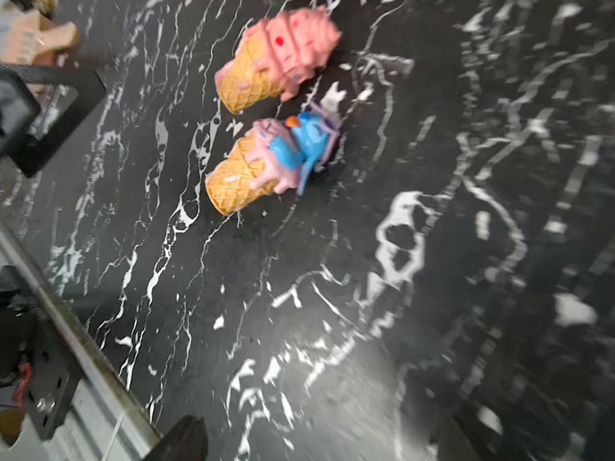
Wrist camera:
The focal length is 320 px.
Q1. How far is the cones @ x=261, y=165 from the end effector fingertips? Tell me briefly.
A1. Looks like 11.1 cm.

